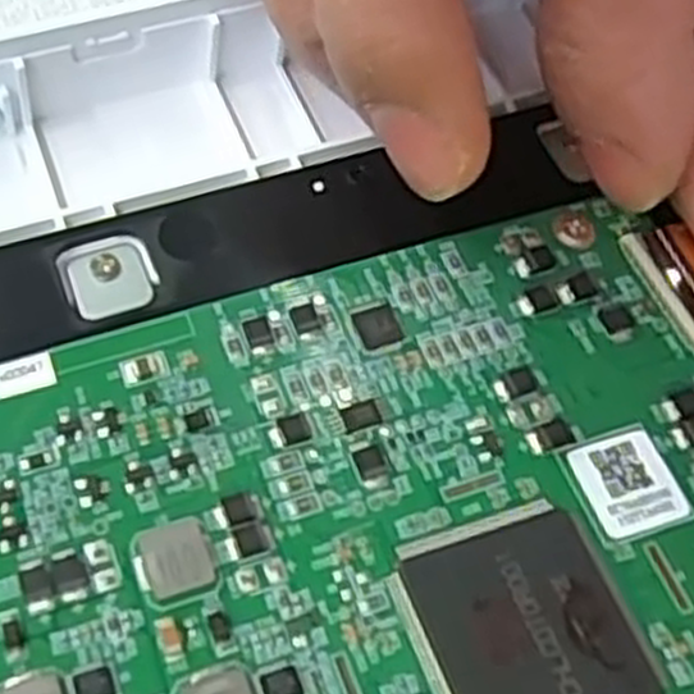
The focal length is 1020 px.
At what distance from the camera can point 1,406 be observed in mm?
112

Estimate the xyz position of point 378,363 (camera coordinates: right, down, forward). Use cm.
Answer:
(0.3, 0.2, 12.4)

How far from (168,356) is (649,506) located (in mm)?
55

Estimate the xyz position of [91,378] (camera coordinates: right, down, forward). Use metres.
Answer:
(-0.029, 0.004, 0.116)

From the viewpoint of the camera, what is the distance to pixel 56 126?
0.14 m

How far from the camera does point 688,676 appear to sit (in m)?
0.12

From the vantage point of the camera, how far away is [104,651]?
0.10 m

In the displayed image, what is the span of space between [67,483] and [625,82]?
0.249ft

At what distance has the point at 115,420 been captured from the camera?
0.11 m

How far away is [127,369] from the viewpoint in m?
0.12

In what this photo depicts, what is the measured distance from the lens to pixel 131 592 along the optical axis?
107 mm

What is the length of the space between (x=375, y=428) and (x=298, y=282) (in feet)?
0.07

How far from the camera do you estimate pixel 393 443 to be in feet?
0.39

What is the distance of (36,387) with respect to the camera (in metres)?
0.11

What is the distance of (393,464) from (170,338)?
1.14 inches

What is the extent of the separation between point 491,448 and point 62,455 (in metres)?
0.05

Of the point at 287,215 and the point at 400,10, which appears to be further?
the point at 287,215

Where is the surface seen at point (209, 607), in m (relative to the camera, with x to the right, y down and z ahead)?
(-0.015, 0.026, 0.108)

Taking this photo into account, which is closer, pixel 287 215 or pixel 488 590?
pixel 488 590
